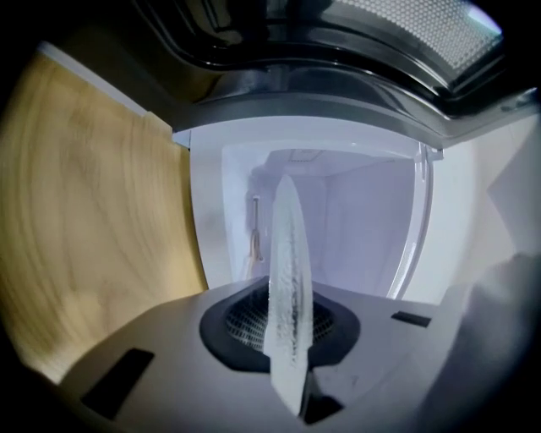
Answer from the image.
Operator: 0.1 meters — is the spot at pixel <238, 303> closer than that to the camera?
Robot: yes
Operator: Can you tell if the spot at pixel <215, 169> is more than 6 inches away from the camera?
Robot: no
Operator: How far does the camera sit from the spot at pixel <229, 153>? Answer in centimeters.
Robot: 9.7 centimeters
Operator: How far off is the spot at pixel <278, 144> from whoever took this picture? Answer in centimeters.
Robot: 9.2 centimeters
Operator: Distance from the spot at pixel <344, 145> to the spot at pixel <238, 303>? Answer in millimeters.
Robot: 140 millimeters
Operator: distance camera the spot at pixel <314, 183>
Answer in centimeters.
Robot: 31.7 centimeters
